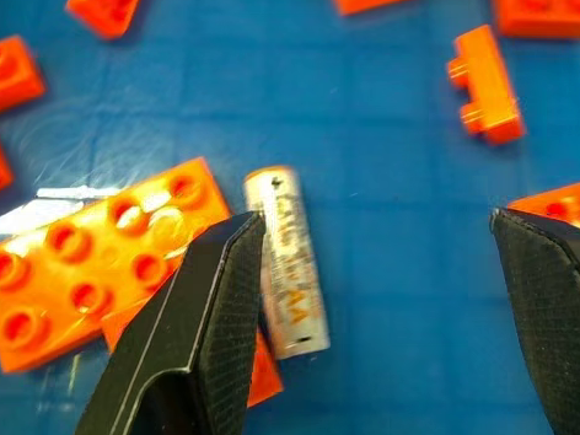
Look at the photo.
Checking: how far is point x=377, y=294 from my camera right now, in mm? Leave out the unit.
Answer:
134
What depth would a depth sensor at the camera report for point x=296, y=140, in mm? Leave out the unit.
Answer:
147
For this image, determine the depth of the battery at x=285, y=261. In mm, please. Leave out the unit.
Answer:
127
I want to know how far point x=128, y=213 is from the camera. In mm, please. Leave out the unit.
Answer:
129
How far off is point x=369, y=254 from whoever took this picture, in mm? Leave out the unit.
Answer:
137
